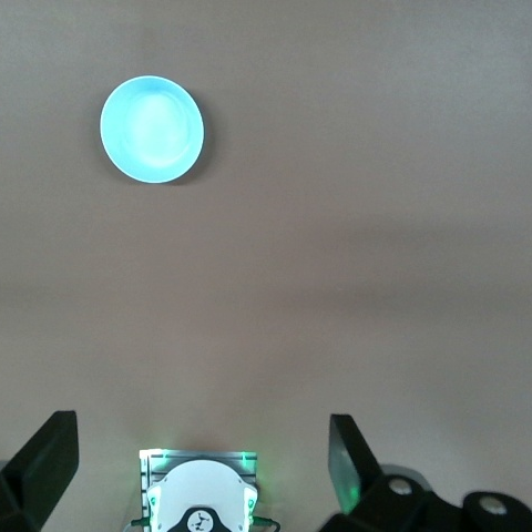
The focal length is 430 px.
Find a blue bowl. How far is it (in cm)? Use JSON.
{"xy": [150, 121], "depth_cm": 53.2}
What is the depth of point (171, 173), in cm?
53.0
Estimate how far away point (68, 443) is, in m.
0.143
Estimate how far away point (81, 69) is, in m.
0.514
